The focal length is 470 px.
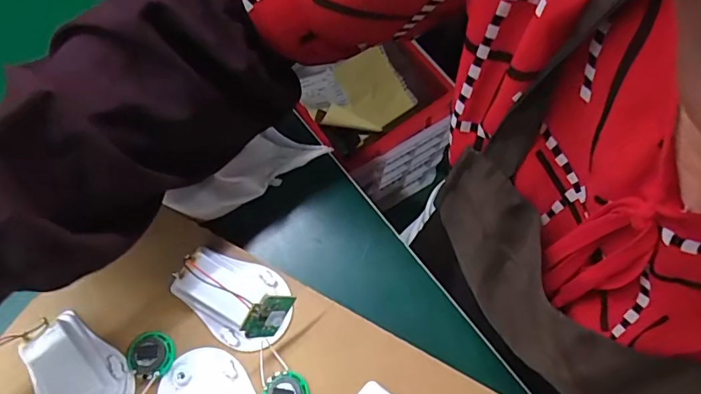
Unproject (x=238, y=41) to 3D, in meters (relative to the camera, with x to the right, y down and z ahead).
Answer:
(-0.062, -0.086, 0.261)

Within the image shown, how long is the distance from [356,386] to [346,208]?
13.0 centimetres

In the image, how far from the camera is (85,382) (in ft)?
0.93

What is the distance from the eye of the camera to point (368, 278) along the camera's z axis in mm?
343

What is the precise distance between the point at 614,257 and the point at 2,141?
0.890ft

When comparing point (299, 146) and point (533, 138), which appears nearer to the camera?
point (533, 138)

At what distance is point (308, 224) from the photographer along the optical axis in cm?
35.9

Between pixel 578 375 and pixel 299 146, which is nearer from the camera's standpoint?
pixel 578 375

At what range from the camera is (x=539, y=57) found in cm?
21.3

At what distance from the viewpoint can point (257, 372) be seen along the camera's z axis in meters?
0.30

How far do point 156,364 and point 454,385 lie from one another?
0.611 ft

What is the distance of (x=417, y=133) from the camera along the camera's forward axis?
888 mm

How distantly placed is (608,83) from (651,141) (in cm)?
3.0

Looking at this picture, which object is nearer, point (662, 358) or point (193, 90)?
point (662, 358)

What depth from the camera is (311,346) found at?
305 millimetres

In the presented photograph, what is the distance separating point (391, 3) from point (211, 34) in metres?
0.10

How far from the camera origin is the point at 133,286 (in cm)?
31.6

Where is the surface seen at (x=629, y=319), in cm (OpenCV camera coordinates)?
(14.0, 6.1, 23.7)

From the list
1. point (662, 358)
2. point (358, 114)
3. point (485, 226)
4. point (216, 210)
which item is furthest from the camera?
point (358, 114)

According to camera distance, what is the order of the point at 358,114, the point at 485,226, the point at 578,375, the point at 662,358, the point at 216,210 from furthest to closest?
the point at 358,114 → the point at 216,210 → the point at 485,226 → the point at 578,375 → the point at 662,358

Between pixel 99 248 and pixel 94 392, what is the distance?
107 mm

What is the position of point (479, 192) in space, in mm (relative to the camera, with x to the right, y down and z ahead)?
(76, -3, 277)

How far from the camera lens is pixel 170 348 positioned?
301 mm
